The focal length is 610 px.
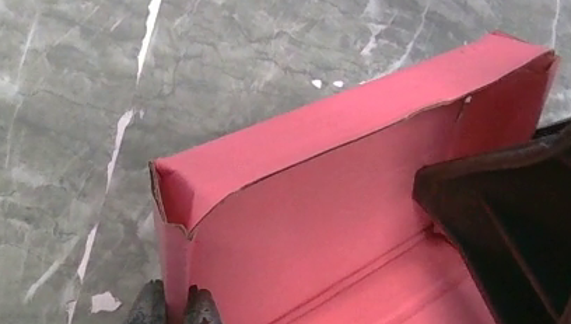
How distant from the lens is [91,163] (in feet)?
0.60

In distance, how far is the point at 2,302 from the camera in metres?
0.15

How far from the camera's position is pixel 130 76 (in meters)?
0.20

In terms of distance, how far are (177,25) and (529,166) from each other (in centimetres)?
12.5

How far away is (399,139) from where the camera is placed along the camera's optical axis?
185mm

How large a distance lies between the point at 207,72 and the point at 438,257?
0.342 feet

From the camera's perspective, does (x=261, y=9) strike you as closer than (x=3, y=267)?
No

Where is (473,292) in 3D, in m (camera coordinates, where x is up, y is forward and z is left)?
(-0.045, 0.213, -0.064)

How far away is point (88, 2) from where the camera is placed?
201 millimetres

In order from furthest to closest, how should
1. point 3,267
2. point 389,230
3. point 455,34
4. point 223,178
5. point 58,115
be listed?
point 455,34
point 389,230
point 58,115
point 3,267
point 223,178

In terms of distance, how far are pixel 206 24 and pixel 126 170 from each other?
0.220 feet

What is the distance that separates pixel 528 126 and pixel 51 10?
162mm

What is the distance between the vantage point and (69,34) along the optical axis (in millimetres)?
193

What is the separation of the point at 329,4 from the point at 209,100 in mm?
79

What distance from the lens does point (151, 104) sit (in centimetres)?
20.1

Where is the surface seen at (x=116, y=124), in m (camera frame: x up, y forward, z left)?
(0.012, 0.192, 0.054)

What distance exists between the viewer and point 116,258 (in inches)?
6.97

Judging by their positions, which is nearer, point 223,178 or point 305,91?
point 223,178

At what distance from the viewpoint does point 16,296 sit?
157 millimetres

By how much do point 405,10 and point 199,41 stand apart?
112mm

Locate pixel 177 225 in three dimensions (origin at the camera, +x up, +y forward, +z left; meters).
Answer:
(-0.013, 0.126, 0.023)

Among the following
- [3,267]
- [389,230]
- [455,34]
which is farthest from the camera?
[455,34]

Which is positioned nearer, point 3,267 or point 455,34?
point 3,267
